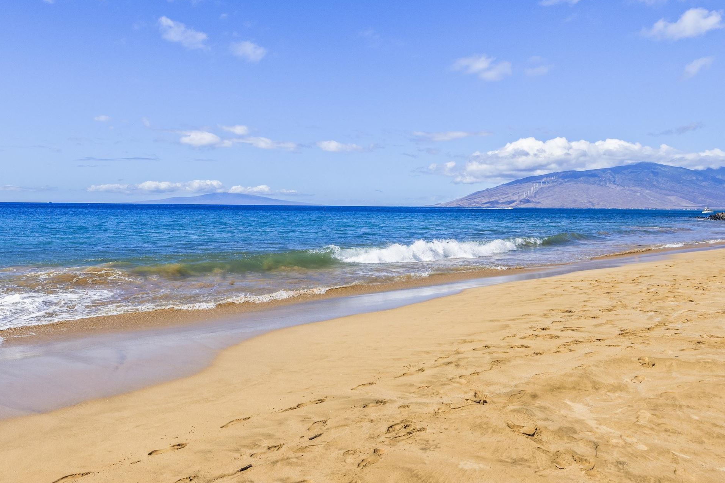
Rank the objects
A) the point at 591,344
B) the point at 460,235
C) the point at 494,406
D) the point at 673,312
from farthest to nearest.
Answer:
1. the point at 460,235
2. the point at 673,312
3. the point at 591,344
4. the point at 494,406

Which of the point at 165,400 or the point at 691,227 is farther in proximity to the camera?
the point at 691,227

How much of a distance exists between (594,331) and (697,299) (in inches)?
169

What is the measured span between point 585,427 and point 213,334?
738 cm

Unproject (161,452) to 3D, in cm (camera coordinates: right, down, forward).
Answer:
(-186, 192, 475)

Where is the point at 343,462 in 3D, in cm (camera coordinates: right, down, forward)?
(-15, 181, 427)

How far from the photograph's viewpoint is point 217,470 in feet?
14.1

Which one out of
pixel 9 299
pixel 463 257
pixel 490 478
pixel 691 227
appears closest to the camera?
pixel 490 478

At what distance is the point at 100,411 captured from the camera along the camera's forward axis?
604cm

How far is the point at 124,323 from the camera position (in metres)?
11.1

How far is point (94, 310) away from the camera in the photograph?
12.3m

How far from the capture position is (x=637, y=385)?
5.70 meters

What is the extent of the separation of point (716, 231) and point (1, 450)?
6209 cm

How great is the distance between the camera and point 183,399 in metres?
6.34

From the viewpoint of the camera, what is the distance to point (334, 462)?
4296mm

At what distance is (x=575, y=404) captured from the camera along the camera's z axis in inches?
207

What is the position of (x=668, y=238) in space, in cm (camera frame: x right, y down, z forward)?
(2474, -43, 3982)

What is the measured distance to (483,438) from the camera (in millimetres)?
4539

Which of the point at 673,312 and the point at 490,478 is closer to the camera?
the point at 490,478

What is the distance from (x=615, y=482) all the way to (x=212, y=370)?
564 centimetres

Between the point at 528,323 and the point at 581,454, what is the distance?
538 cm

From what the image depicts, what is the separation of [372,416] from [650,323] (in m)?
6.04

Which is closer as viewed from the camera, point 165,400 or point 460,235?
point 165,400
